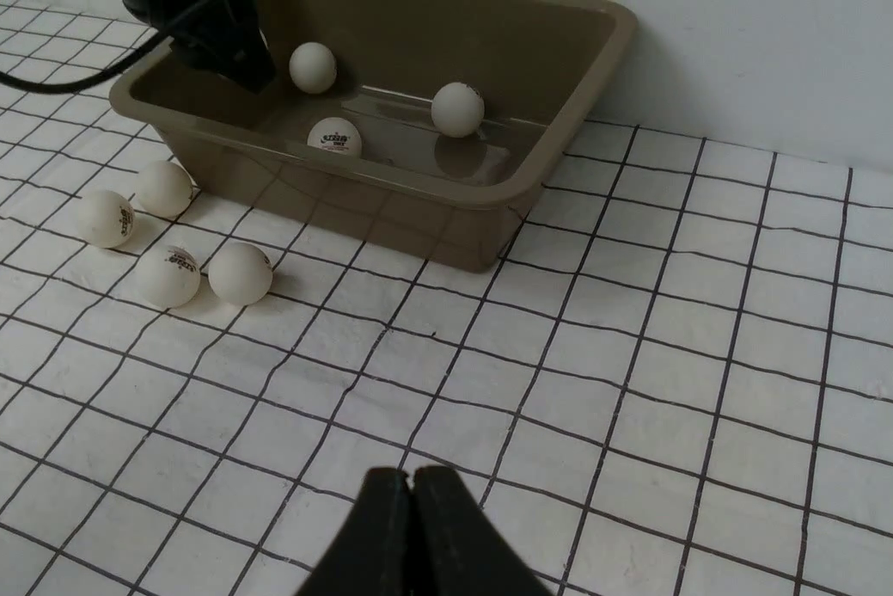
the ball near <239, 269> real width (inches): 1.6
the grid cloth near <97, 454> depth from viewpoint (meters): 0.451
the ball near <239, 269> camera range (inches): 19.5
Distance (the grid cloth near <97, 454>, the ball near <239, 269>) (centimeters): 13.9
